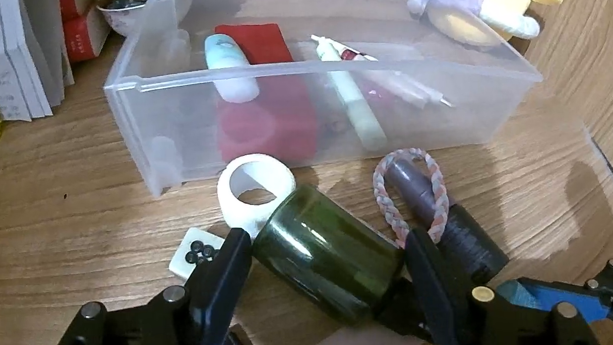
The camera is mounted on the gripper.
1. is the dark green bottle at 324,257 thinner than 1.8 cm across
No
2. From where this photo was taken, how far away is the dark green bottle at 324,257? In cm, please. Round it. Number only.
11
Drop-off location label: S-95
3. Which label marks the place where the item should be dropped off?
The item should be dropped off at S-95.
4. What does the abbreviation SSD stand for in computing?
Solid-state drive
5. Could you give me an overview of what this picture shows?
A black gripper is at a dark green, shiny cylinder on a wooden surface, with a white ring, a small white block with black dots and a braided loop lying nearby. Behind them is a clear plastic box holding a red item and several slim tubes or pen-like objects. More odds and ends, including some papers, sit around the edges.
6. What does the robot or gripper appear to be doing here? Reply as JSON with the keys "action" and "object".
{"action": "gripping or about to grip", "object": "dark green cylinder"}
